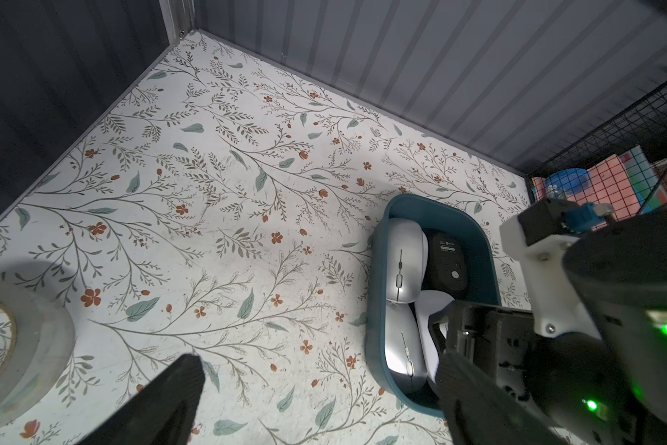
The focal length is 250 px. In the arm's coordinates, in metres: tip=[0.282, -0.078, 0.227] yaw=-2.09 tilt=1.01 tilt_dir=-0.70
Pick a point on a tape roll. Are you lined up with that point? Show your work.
Tape roll: at (45, 340)
Where the gripper would land, going straight down: (266, 371)
Gap right in the image ~ -0.191 m
Gap up in the image ~ 0.022 m
Image right, in the arm's axes = (cos(yaw), sin(yaw)) = (cos(-2.09), sin(-2.09)) = (-0.496, -0.868)
Image up, in the arm's axes = (-sin(yaw), cos(yaw)) = (0.868, -0.496)
Move = gap right * image right + gap up * image up = -0.191 * (-0.496, -0.868) + 0.022 * (0.868, -0.496) = (0.114, 0.155) m
New position = tip + move = (0.282, -0.078) + (0.114, 0.155) = (0.396, 0.077) m
Length of the move = sqrt(0.114**2 + 0.155**2) = 0.192 m
Lined up (within 0.02 m)? 0.192 >= 0.02, so no
